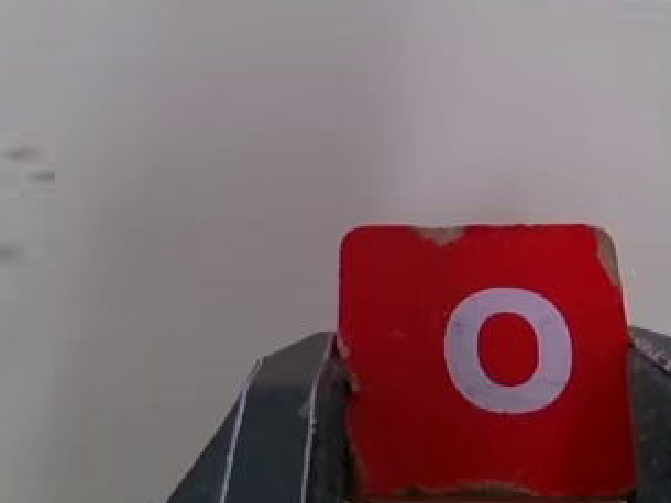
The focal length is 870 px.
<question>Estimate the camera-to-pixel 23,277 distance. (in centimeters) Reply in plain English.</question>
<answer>Looks like 12.3 centimetres.</answer>
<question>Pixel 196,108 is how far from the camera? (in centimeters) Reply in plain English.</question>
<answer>Depth: 13.5 centimetres.</answer>
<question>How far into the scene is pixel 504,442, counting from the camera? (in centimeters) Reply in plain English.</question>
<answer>9.2 centimetres, roughly.</answer>
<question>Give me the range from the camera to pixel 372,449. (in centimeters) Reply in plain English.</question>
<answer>9.3 centimetres.</answer>
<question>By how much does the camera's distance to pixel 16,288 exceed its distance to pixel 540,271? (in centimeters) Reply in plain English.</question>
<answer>Estimated 2.1 centimetres.</answer>
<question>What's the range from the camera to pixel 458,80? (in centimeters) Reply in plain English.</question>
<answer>Its depth is about 13.7 centimetres.</answer>
